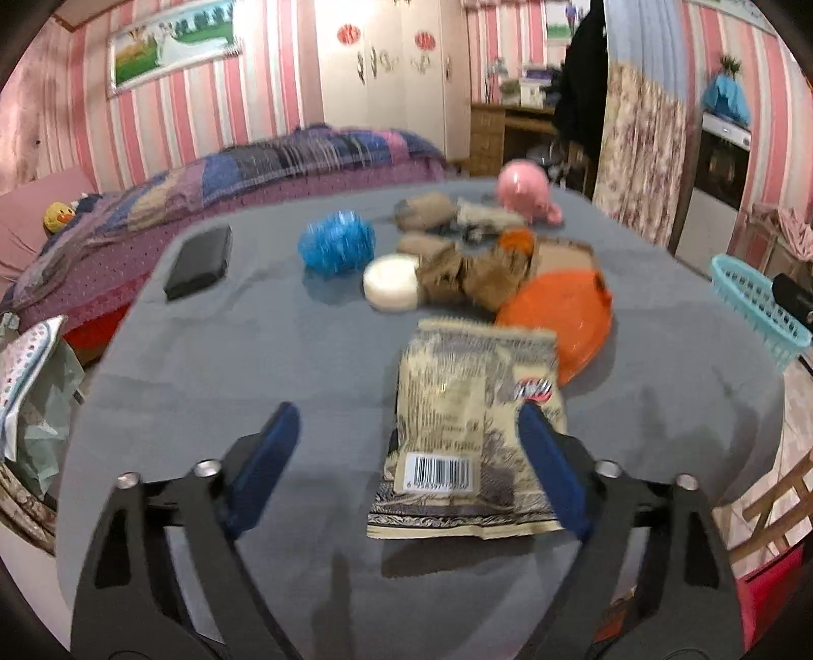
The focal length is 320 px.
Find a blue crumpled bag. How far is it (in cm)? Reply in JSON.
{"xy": [338, 246], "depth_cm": 26.8}
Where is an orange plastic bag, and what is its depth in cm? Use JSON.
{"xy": [564, 315], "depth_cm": 18.8}
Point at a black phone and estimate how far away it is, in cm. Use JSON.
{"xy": [200, 262], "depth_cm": 31.1}
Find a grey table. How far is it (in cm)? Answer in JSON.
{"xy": [254, 366], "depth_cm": 20.5}
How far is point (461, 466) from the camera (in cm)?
12.6
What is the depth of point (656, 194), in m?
1.110
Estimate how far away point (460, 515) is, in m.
0.115
